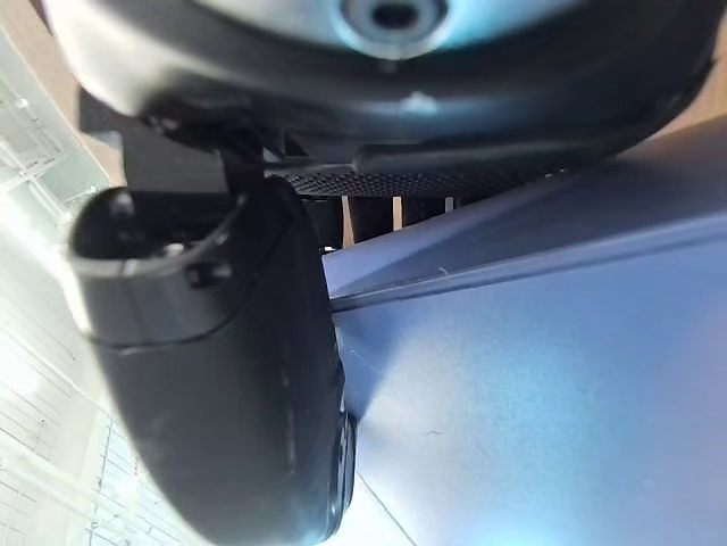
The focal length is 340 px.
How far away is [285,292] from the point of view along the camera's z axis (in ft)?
0.20

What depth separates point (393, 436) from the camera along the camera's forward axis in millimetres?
102

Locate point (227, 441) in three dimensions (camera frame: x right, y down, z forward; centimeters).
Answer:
(-2.6, 2.9, 6.1)

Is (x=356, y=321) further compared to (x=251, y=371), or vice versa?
(x=356, y=321)

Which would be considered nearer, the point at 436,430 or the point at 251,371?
the point at 251,371

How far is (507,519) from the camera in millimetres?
102

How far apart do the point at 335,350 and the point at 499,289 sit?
0.04 m

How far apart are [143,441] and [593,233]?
86mm

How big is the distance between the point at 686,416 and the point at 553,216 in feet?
0.15

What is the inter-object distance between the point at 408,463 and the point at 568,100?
10.3cm

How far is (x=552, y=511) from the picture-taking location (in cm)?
9.3

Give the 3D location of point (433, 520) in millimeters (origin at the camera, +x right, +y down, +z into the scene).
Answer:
(21, 82, 117)

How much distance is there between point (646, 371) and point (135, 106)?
0.10 meters

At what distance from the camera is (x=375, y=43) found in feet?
0.14

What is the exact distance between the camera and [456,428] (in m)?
0.09

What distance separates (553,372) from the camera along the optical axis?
0.236ft

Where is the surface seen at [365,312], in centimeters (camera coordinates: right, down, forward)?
(-0.1, 0.8, 8.2)

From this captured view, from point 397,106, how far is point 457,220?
0.127 feet

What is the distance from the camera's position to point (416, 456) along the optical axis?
0.10 meters

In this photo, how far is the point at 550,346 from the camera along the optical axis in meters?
0.07

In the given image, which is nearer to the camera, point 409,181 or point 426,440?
point 409,181
